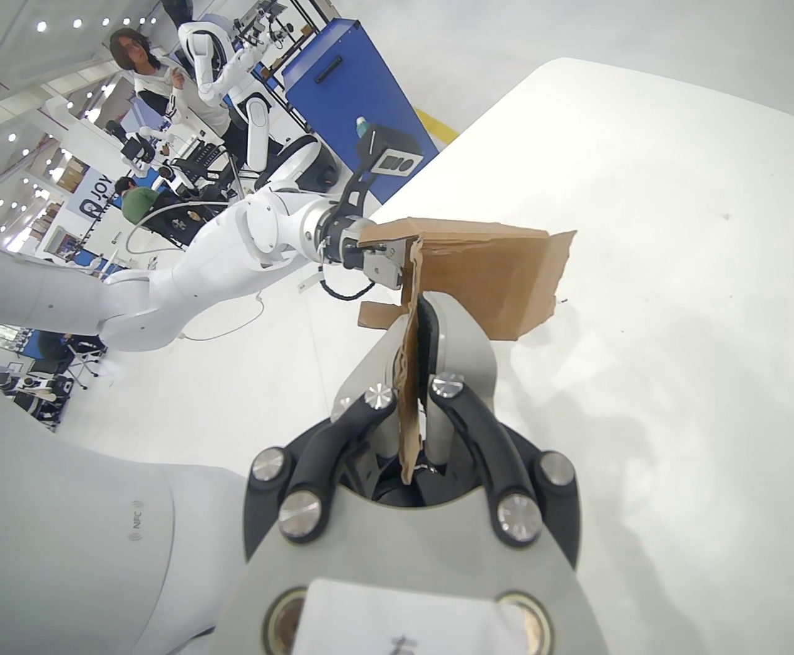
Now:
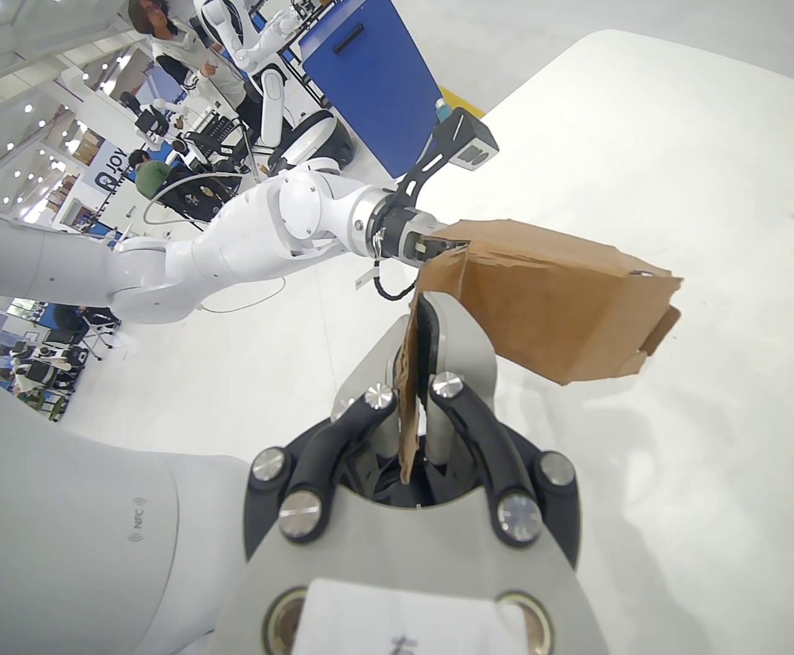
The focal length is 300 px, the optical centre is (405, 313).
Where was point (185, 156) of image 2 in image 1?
[171, 182]
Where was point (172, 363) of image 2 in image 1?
[160, 389]
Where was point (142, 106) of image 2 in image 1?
[128, 134]
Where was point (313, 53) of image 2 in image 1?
[296, 82]
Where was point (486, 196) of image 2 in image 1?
[458, 211]
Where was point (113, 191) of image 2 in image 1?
[98, 218]
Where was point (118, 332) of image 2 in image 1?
[104, 359]
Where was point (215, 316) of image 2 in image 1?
[202, 343]
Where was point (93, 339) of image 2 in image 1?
[78, 368]
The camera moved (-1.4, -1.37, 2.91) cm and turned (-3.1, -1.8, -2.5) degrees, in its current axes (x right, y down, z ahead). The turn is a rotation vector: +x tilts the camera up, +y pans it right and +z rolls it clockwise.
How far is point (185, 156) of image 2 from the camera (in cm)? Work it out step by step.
In image 1: (171, 182)
Lens distortion: too large to triangulate
Estimated depth ~ 359.6 cm
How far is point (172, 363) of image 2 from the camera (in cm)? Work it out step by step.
In image 1: (160, 389)
Lens distortion: too large to triangulate
Estimated depth ~ 245.4 cm
